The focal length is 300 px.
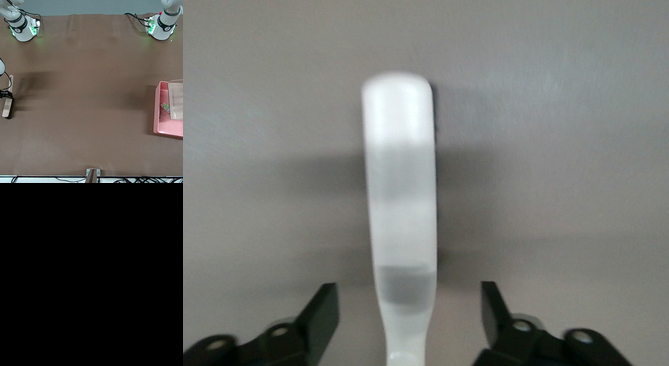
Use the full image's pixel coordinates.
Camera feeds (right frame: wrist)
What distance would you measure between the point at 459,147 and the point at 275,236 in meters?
0.156

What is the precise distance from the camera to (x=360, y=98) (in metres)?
0.207

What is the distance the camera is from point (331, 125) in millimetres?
212

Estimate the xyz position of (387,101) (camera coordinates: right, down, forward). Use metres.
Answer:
(-0.021, -0.044, 0.162)

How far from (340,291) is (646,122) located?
0.247 metres

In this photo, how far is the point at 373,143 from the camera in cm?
16.8

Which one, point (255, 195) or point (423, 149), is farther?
point (255, 195)

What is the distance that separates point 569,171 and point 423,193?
0.105 m

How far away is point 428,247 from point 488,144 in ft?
0.266

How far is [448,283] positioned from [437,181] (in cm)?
7.8

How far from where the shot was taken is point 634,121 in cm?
19.2

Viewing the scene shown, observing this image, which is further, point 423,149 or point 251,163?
point 251,163

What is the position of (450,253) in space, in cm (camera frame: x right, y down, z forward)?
(1.8, 5.2, 21.9)

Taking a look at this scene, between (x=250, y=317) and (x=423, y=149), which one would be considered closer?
(x=423, y=149)

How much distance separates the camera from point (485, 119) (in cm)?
20.2

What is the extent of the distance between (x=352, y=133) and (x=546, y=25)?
0.146m

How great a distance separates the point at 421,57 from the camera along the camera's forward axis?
199mm

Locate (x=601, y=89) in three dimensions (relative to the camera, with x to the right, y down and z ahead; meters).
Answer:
(0.114, -0.060, 0.191)

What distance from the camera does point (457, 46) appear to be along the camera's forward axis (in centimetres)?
19.5

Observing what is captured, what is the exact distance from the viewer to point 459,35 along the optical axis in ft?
0.635

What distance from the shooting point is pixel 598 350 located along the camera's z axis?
0.094m
